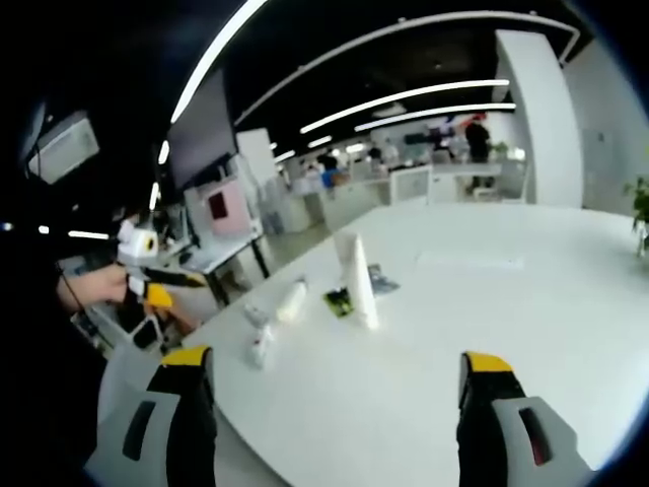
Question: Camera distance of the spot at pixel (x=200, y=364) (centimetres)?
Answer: 7.5 centimeters

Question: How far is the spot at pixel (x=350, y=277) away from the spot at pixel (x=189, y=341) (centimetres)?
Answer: 49.1 centimeters

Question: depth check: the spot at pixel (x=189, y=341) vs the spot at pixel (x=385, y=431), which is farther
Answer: the spot at pixel (x=189, y=341)

